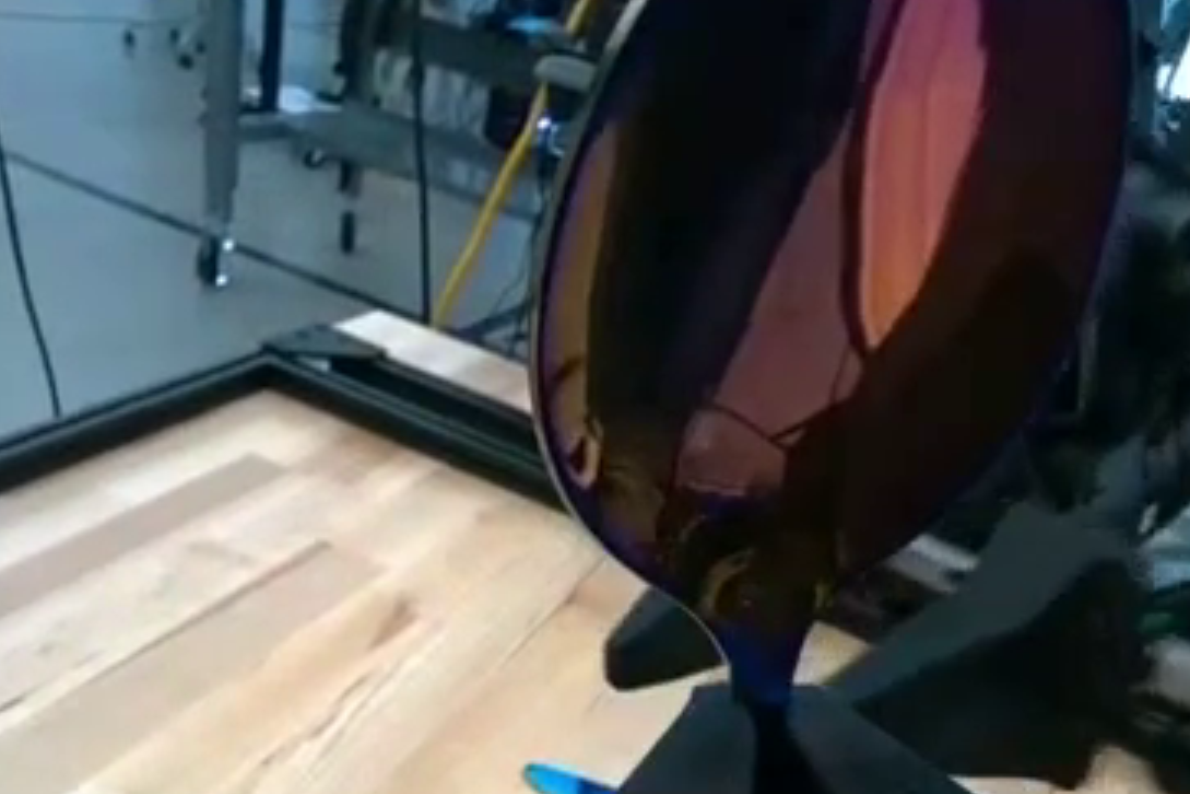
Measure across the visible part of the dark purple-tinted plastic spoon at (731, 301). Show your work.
True size ≈ 5.1 cm
Edges: (537, 289), (1077, 323)
Size in pixels = √((1077 - 537)² + (323 - 289)²) = 541 px
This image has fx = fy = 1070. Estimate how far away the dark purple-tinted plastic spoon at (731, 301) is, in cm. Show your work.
Depth = focal length · true size / size in pixels = 1070 · 5.1 / 541 = 10.1 cm
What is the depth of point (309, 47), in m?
3.590
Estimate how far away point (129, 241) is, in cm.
302.2
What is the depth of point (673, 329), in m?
0.093
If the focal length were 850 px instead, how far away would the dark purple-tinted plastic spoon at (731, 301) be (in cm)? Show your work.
Depth = focal length · true size / size in pixels = 850 · 5.1 / 541 = 8.0 cm
